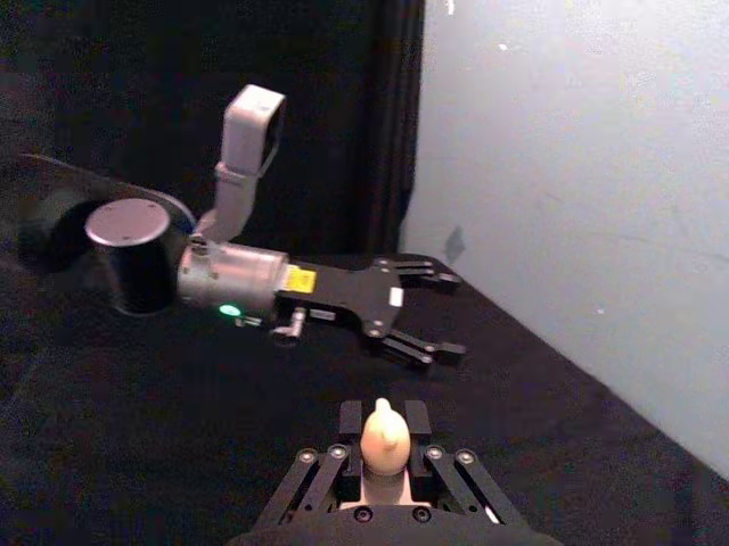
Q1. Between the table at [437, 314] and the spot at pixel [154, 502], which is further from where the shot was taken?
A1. table at [437, 314]

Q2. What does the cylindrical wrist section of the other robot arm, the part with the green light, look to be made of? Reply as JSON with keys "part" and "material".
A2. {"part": "cylindrical wrist section", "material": "metal"}

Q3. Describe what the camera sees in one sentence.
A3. A wrist camera view of a gripper with a small pale, rounded object between its fingers, facing another robot arm with a two-finger gripper over a black surface, with a black curtain and a pale wall behind.

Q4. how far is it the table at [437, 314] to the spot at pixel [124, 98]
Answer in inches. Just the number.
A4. 25.4

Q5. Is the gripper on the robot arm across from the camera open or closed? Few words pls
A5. Open, fingers spread apart

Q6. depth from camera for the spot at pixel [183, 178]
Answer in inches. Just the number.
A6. 33.4

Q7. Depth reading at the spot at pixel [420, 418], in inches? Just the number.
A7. 5.7

